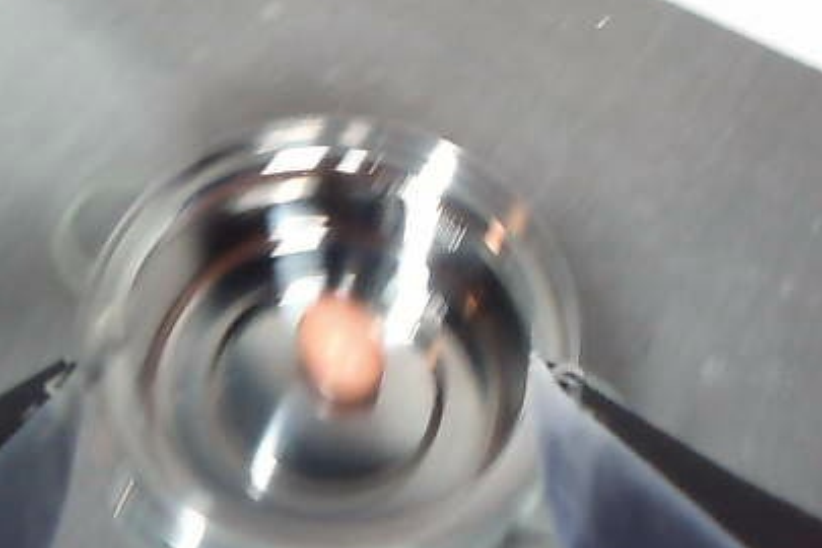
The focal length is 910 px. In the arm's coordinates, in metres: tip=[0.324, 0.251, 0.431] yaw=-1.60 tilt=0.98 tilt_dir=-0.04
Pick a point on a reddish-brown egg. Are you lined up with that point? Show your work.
Reddish-brown egg: at (341, 350)
Going straight down, the gripper lands: below the image
Gap right in the image ≈ 0.022 m
Gap up in the image ≈ 0.167 m
Image right, in the arm's axes = (cos(yaw), sin(yaw)) = (cos(-1.60), sin(-1.60)) = (-0.029, -1.000)
Image up, in the arm's axes = (-sin(yaw), cos(yaw)) = (1.000, -0.029)
Move = gap right × image right + gap up × image up = 0.022 × (-0.029, -1.000) + 0.167 × (1.000, -0.029) = (0.166, -0.027) m
Goal = tip + move = (0.324, 0.251) + (0.166, -0.027) = (0.490, 0.224) m
Distance to move = √(0.166² + (-0.027)²) = 0.168 m
Lined up (within 0.02 m)? 0.168 ≥ 0.02, so no
